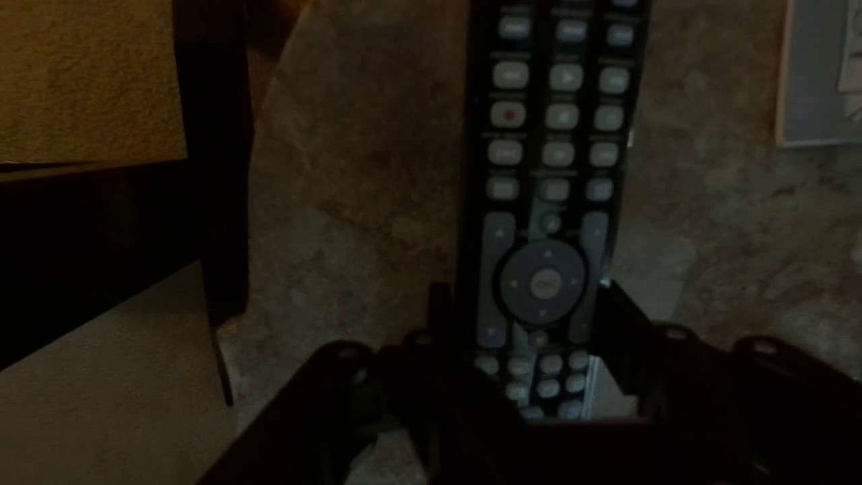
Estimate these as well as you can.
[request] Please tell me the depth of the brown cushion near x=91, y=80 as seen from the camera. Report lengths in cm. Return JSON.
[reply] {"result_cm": 72.5}
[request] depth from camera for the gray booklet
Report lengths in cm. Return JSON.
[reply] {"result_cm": 18.7}
